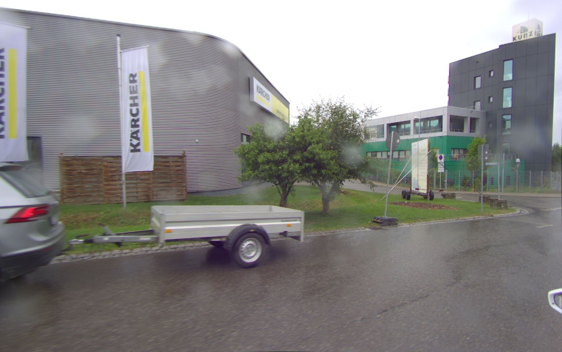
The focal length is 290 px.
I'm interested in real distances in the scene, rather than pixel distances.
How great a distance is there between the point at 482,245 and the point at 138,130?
1057 cm

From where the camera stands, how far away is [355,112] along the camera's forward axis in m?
10.8

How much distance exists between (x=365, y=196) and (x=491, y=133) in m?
36.5

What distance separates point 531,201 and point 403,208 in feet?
39.1

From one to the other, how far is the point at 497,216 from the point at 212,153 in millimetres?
13010

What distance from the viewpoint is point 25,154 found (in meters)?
8.73

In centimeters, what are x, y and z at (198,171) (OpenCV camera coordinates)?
(-436, -34, 1482)

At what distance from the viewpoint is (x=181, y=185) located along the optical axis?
1234 cm

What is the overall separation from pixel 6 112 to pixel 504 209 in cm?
1979

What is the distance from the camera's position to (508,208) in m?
14.2

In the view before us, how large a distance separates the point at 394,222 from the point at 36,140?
16.8 metres

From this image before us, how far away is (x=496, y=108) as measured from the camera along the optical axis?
4565 cm

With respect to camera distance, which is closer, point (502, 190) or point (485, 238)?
point (485, 238)

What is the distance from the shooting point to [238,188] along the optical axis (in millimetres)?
16784

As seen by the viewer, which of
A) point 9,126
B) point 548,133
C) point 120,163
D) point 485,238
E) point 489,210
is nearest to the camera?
point 485,238

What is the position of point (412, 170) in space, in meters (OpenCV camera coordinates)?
(9.89, -0.56, 21.96)

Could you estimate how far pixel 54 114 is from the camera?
1260 centimetres

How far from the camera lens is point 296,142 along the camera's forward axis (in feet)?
29.9

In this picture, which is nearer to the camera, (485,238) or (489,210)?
(485,238)

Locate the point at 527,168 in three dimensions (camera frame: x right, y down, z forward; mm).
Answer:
(37066, -1414, 43632)

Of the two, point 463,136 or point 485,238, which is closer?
point 485,238

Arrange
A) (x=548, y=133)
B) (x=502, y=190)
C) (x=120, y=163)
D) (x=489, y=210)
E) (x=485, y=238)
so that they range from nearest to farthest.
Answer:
1. (x=485, y=238)
2. (x=120, y=163)
3. (x=489, y=210)
4. (x=502, y=190)
5. (x=548, y=133)

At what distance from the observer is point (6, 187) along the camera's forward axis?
11.1 ft
